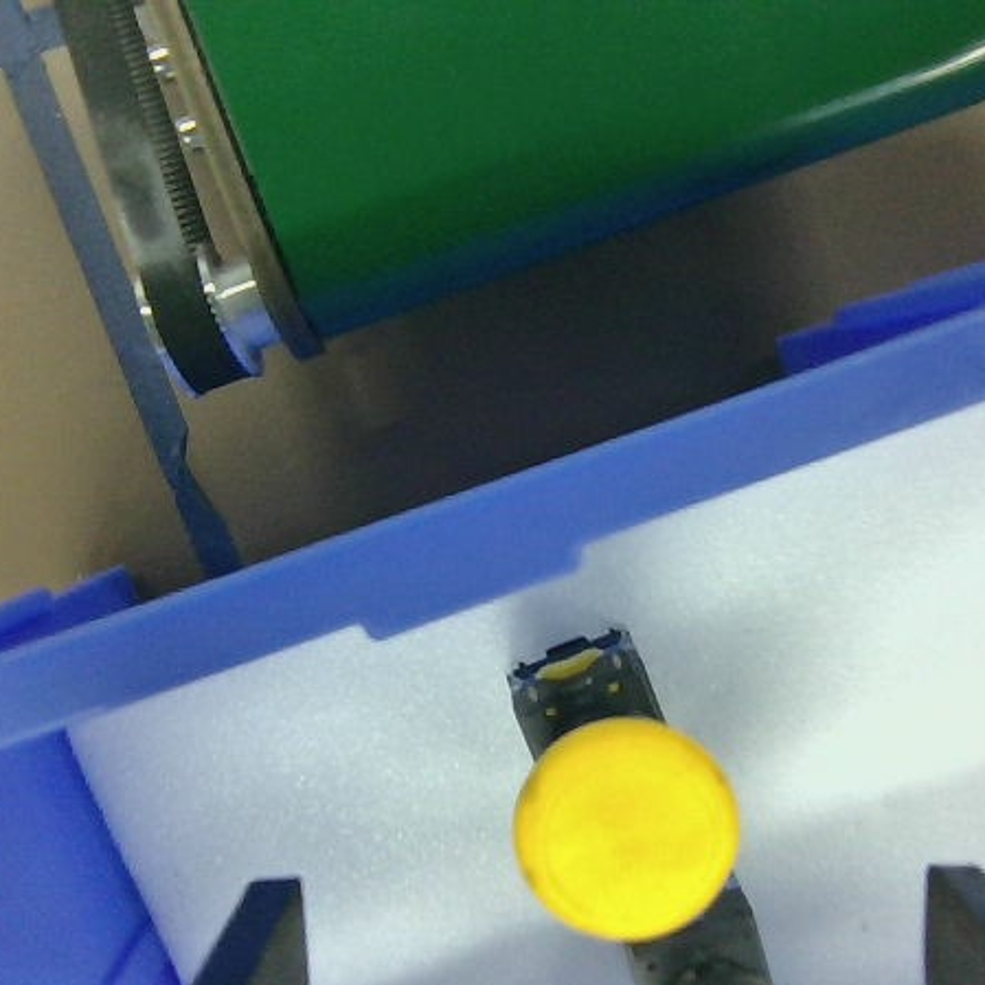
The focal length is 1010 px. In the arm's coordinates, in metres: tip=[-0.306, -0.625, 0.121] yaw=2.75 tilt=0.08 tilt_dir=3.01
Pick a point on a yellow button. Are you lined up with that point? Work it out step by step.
Yellow button: pixel (626, 821)
Where the gripper would land: (603, 880)
Offset right in the image ≈ 0.003 m
Offset up in the image ≈ 0.010 m
Image right, in the arm's axes = (cos(yaw), sin(yaw)) = (cos(2.75), sin(2.75)) = (-0.924, 0.382)
Image up, in the arm's axes = (-sin(yaw), cos(yaw)) = (-0.382, -0.924)
Move = offset right * image right + offset up * image up = 0.003 * (-0.924, 0.382) + 0.010 * (-0.382, -0.924) = (-0.007, -0.008) m
Target = tip + move = (-0.306, -0.625) + (-0.007, -0.008) = (-0.313, -0.633) m
Distance to move = sqrt((-0.007)^2 + (-0.008)^2) = 0.011 m
Lined up (within 0.02 m)? 0.011 < 0.02, so yes
